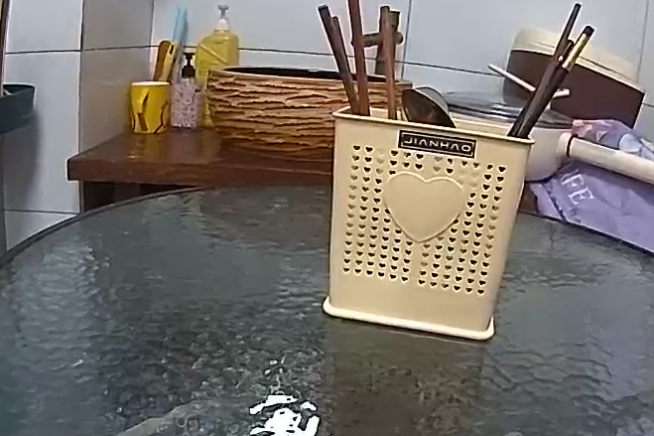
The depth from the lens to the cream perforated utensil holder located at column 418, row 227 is 43.5 cm.
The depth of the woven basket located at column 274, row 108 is 96.2 cm.
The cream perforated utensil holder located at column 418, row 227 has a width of 13.0 cm.
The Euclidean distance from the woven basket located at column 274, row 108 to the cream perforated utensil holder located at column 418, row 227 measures 60.9 cm.
